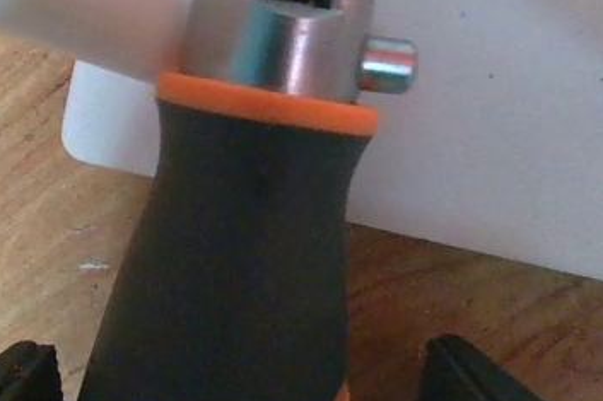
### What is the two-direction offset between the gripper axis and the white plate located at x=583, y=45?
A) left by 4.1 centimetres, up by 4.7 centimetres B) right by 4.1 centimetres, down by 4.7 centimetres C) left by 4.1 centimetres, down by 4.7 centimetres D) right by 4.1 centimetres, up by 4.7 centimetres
D) right by 4.1 centimetres, up by 4.7 centimetres

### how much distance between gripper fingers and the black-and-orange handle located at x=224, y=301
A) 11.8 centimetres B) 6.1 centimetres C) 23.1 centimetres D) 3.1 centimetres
D) 3.1 centimetres

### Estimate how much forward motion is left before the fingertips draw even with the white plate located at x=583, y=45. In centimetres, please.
0.7 centimetres

